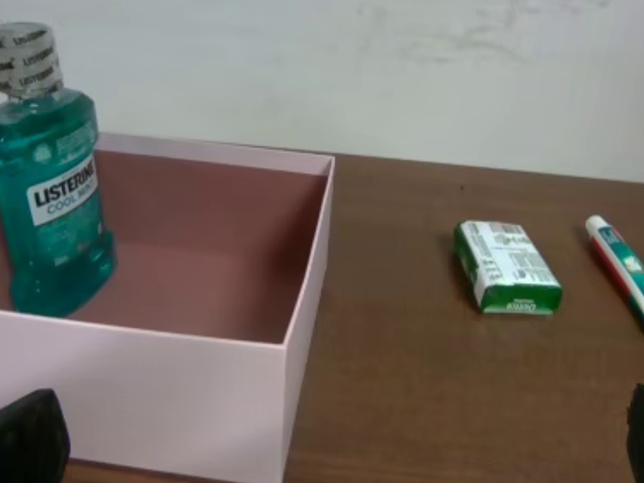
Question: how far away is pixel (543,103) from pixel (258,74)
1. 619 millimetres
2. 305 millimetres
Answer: 2

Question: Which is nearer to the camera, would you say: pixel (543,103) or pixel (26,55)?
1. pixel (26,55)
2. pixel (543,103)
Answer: 1

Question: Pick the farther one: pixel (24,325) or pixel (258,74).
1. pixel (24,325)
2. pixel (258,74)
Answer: 2

